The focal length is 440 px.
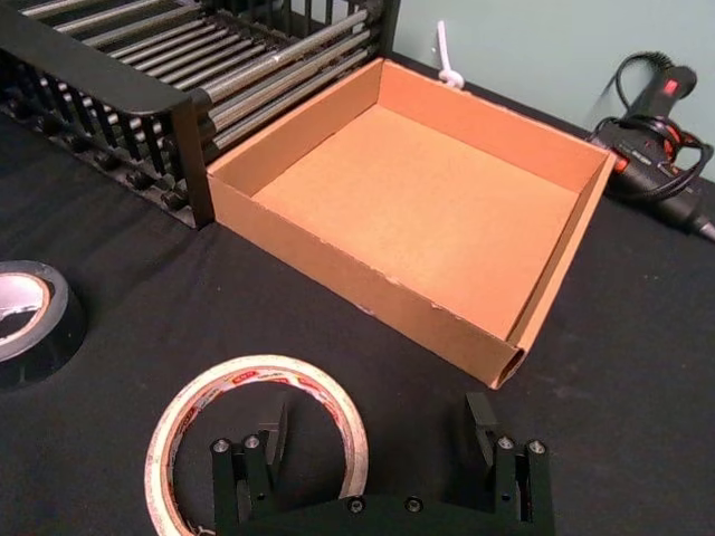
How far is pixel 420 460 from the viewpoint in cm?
19.8

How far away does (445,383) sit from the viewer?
22.3cm

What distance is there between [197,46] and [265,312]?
1.005 ft

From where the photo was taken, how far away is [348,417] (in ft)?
0.662

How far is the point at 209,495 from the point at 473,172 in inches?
10.85

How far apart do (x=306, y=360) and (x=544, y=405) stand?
12.2 centimetres

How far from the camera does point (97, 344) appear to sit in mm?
218

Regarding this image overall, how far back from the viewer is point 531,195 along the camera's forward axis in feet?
1.072

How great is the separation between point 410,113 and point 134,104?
0.773 feet

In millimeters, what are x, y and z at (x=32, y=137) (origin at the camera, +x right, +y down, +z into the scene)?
(-237, -99, 315)

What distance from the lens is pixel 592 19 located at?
0.356 meters

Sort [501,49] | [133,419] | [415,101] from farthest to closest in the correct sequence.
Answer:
[501,49] > [415,101] > [133,419]

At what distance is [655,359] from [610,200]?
5.48 inches

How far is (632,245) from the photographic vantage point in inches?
11.95

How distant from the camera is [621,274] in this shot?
0.285m

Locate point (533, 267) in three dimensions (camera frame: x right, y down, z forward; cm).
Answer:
(11.0, -0.5, 28.0)

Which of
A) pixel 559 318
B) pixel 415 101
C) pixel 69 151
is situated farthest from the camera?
pixel 415 101

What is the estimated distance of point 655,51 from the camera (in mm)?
346

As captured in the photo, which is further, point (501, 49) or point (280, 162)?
point (501, 49)

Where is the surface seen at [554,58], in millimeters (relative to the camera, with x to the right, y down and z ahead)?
(173, -193, 389)

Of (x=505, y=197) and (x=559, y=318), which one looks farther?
(x=505, y=197)

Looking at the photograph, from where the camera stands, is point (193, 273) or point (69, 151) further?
point (69, 151)

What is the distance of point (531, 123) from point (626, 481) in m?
0.243
